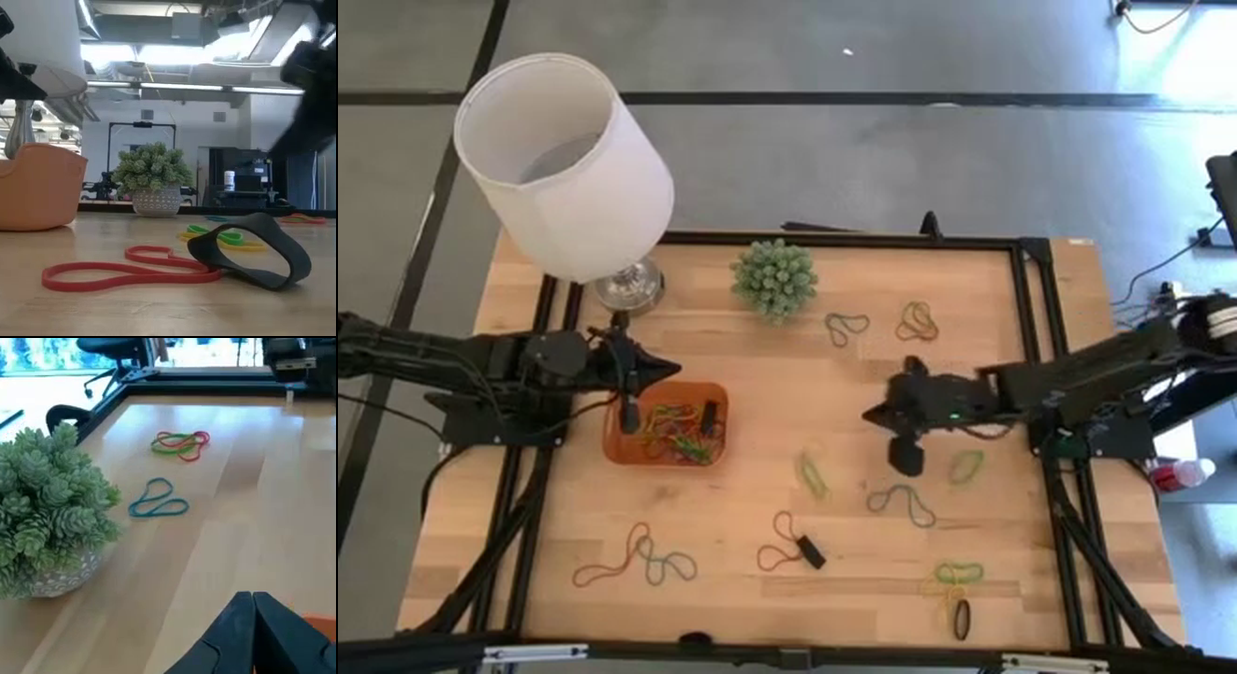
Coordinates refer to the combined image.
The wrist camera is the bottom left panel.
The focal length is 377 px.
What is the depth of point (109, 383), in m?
3.081
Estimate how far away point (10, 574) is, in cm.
26.5
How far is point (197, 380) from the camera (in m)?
0.710
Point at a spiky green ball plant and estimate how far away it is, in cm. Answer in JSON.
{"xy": [15, 511], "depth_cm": 25.9}
